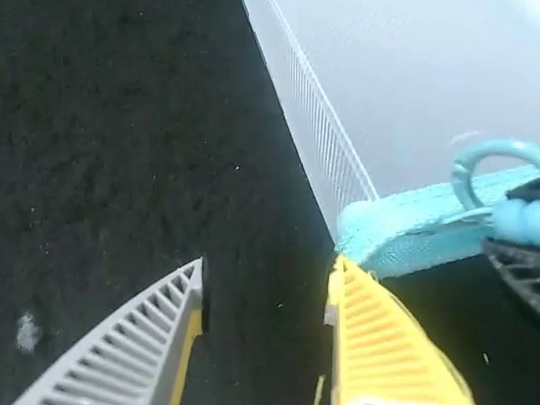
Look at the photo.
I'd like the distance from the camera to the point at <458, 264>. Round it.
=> approximately 0.19 meters
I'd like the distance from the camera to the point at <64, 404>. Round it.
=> approximately 0.08 meters
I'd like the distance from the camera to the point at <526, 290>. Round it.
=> approximately 0.09 meters
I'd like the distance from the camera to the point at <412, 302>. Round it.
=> approximately 0.18 meters
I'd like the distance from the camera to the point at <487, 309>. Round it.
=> approximately 0.18 meters
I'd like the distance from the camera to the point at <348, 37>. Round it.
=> approximately 0.23 meters
